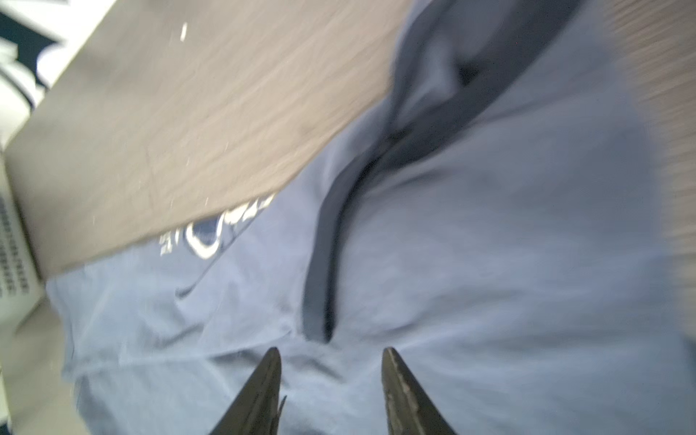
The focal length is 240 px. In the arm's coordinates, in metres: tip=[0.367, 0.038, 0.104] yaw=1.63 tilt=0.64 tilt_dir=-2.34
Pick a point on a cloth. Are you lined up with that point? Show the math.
Cloth: pixel (504, 265)
Where the gripper would land if lowered straight down: (390, 291)
Offset right in the picture ≈ 0.067 m
Offset up in the picture ≈ 0.023 m
Picture right, in the arm's axes = (cos(yaw), sin(yaw)) = (cos(1.63), sin(1.63)) = (-0.059, 0.998)
Picture up, in the arm's axes = (-sin(yaw), cos(yaw)) = (-0.998, -0.059)
Move = offset right × picture right + offset up × picture up = 0.067 × (-0.059, 0.998) + 0.023 × (-0.998, -0.059) = (-0.027, 0.066) m
Target = tip + move = (0.367, 0.038) + (-0.027, 0.066) = (0.340, 0.104) m
Distance to move = √((-0.027)² + 0.066²) = 0.071 m
Lined up (within 0.02 m)? 0.071 ≥ 0.02, so no
